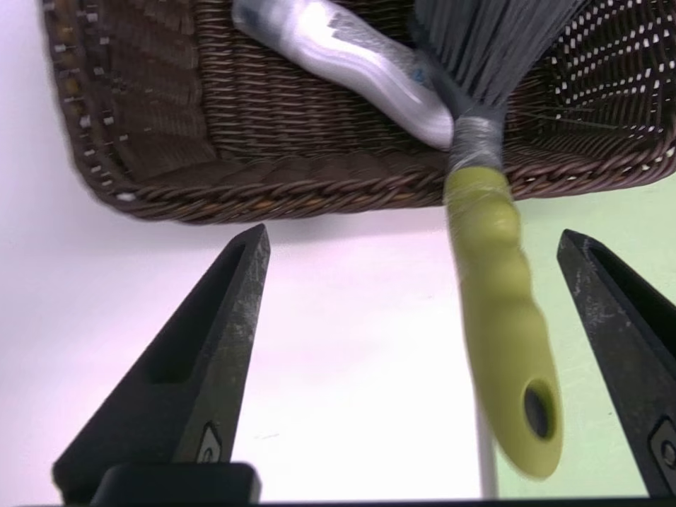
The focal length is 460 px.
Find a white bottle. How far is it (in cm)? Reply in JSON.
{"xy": [307, 29], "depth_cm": 25.3}
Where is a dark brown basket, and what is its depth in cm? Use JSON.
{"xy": [219, 138], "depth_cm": 29.0}
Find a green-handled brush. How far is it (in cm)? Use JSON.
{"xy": [483, 37], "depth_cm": 18.9}
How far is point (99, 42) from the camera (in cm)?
21.3
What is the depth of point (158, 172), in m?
0.228
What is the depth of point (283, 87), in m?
0.292
